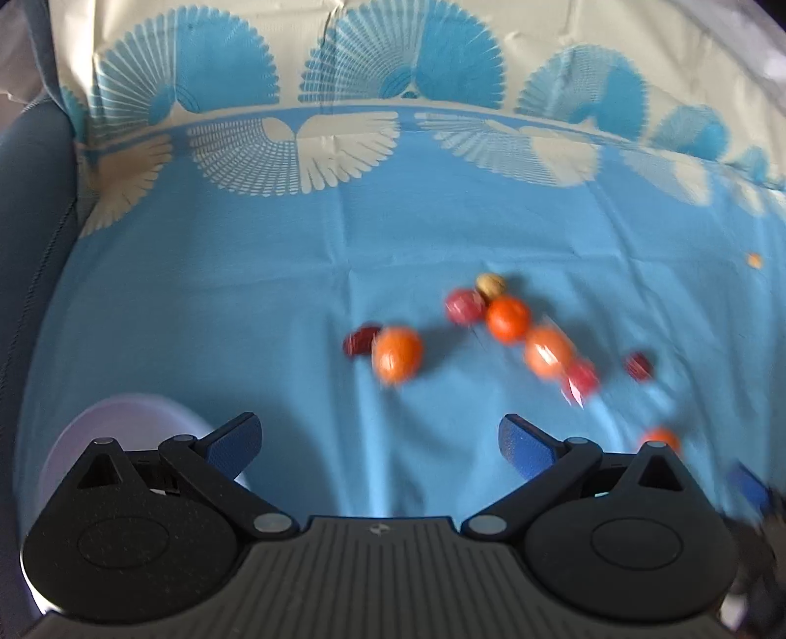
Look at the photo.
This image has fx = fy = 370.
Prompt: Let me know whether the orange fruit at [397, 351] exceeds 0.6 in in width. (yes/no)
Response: Yes

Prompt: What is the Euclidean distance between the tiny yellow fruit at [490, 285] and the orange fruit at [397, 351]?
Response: 3.8 in

